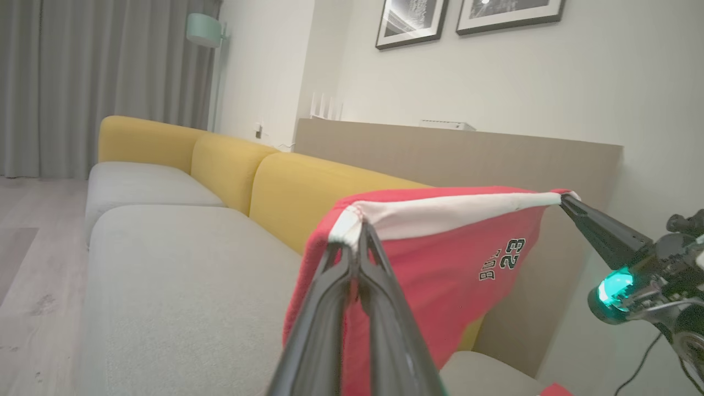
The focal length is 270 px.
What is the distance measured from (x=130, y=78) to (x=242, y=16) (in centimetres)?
117.3

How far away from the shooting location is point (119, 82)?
230.4cm

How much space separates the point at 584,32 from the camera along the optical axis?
0.836 meters

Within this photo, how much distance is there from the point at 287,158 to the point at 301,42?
33.66 inches

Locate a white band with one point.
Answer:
(440, 214)

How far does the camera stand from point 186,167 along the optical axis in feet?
6.903

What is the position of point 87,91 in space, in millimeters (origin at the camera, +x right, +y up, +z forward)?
(-2259, 1023, 2173)

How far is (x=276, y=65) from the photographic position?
1810mm

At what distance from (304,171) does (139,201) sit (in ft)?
2.350

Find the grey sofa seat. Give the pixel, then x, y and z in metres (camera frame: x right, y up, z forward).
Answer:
(181, 275), at (-0.408, -0.155, 0.636)

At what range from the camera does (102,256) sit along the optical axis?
697 millimetres

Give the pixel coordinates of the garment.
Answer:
[440, 264]

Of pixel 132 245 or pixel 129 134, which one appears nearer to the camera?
pixel 132 245

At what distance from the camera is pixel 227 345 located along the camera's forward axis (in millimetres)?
458

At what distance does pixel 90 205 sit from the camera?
3.683 feet

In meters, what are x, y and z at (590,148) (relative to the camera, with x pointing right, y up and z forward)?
(0.624, 0.164, 0.682)

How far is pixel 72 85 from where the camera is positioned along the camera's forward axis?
6.889ft

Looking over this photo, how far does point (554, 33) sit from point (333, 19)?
1211 millimetres

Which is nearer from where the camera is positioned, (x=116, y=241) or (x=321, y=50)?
(x=116, y=241)

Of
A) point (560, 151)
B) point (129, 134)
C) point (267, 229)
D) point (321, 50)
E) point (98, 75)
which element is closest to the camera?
point (560, 151)
